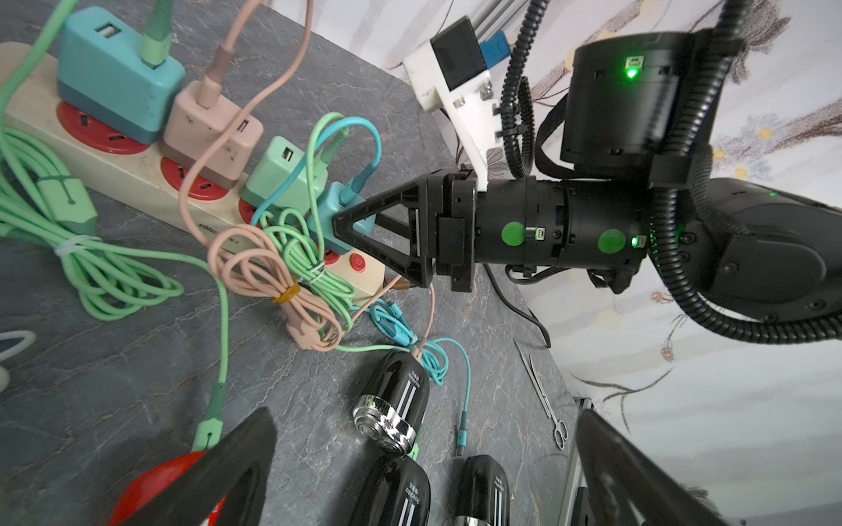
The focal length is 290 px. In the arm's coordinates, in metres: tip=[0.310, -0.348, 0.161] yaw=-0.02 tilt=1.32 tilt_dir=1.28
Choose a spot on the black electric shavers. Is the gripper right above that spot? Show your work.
Black electric shavers: at (396, 400)
Spot straight below the gripper: (248, 477)
Offset right in the image ≈ 0.084 m
Offset up in the image ≈ 0.053 m
Image right, in the arm's axes = (cos(yaw), sin(yaw)) = (cos(-0.02), sin(-0.02)) = (1.000, -0.020)
Image up, in the arm's axes = (-sin(yaw), cos(yaw)) = (0.020, 1.000)
Move = offset right * image right + offset up * image up = 0.084 * (1.000, -0.020) + 0.053 * (0.020, 1.000) = (0.085, 0.051) m
Target = tip + move = (0.310, -0.348) + (0.085, 0.051) = (0.395, -0.297) m
Length of the move = sqrt(0.085^2 + 0.051^2) = 0.099 m
Lined up (within 0.02 m)? 0.099 >= 0.02, so no
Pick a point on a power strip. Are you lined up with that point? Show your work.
Power strip: at (144, 166)
Spot straight below the gripper: (248, 477)
Offset right in the image ≈ -0.121 m
Offset up in the image ≈ 0.124 m
Image right, in the arm's axes = (cos(yaw), sin(yaw)) = (cos(-0.02), sin(-0.02)) = (1.000, -0.020)
Image up, in the arm's axes = (-sin(yaw), cos(yaw)) = (0.020, 1.000)
Move = offset right * image right + offset up * image up = -0.121 * (1.000, -0.020) + 0.124 * (0.020, 1.000) = (-0.119, 0.126) m
Target = tip + move = (0.310, -0.348) + (-0.119, 0.126) = (0.191, -0.222) m
Length of the move = sqrt((-0.119)^2 + 0.126^2) = 0.173 m
Lined up (within 0.02 m)? 0.173 >= 0.02, so no
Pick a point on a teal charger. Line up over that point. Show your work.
Teal charger: at (325, 213)
Spot straight below the gripper: (248, 477)
Offset right in the image ≈ -0.032 m (measured in the arm's xy plane; from this camera angle, the point appears right of the landing spot)
Offset up in the image ≈ 0.125 m
Image right, in the arm's axes = (cos(yaw), sin(yaw)) = (cos(-0.02), sin(-0.02)) = (1.000, -0.020)
Image up, in the arm's axes = (-sin(yaw), cos(yaw)) = (0.020, 1.000)
Move = offset right * image right + offset up * image up = -0.032 * (1.000, -0.020) + 0.125 * (0.020, 1.000) = (-0.030, 0.126) m
Target = tip + move = (0.310, -0.348) + (-0.030, 0.126) = (0.280, -0.222) m
Length of the move = sqrt((-0.030)^2 + 0.126^2) = 0.130 m
Lined up before the move (within 0.02 m)? 0.130 >= 0.02, so no
